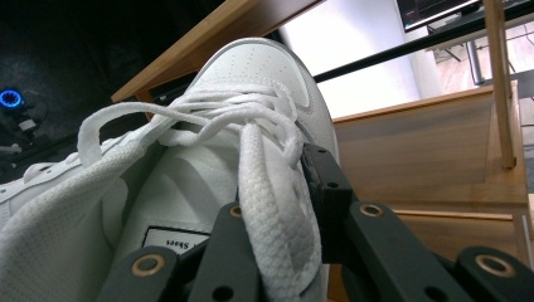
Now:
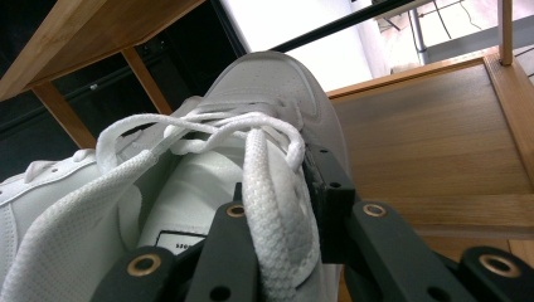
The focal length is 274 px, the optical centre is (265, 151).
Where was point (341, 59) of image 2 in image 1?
[391, 87]
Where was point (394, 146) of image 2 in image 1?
[401, 155]
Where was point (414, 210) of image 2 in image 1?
[400, 194]
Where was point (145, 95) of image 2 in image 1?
hidden
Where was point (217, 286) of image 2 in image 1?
on the gripper
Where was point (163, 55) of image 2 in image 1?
hidden
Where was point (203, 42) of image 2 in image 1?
hidden
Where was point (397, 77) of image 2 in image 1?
[419, 103]
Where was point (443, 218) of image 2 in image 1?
[418, 199]
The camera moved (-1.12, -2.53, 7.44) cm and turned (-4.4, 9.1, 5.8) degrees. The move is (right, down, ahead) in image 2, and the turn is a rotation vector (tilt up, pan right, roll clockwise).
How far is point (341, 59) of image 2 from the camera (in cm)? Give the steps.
Same point in image 1: (391, 87)
Lens distortion: small
With the camera's turn undone = (391, 87) rotated by (4.4, -9.1, -5.8) degrees = (336, 59)
Parallax in x = 336 - 341 = -5 px, too small to triangulate
Estimated depth: about 153.9 cm
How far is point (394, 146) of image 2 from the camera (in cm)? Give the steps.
Same point in image 1: (401, 155)
Lens distortion: small
With the camera's turn undone = (401, 155) rotated by (4.4, -9.1, -5.8) degrees = (349, 123)
Parallax in x = 349 - 394 = -45 px
Pixels from centre = 349 - 265 = 84 px
Depth = (focal length * move right - pixels from centre * move ahead) / parallax = (274 * (-1.12) - 84 * 7.44) / (-45) = (-306.88 - 624.96) / (-45) = -931.84 / (-45) = 20.7 cm
